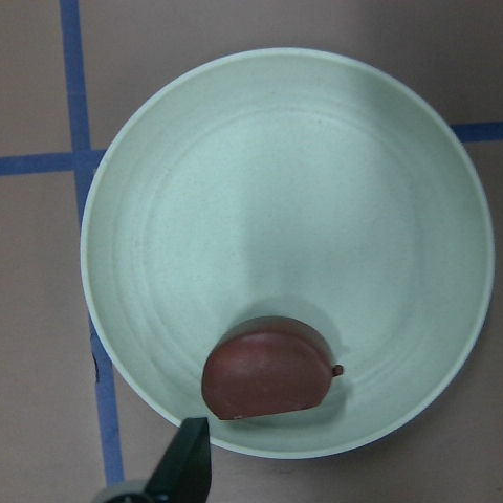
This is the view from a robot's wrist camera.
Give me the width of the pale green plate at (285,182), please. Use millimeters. 198
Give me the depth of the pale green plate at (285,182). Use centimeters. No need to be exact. 26
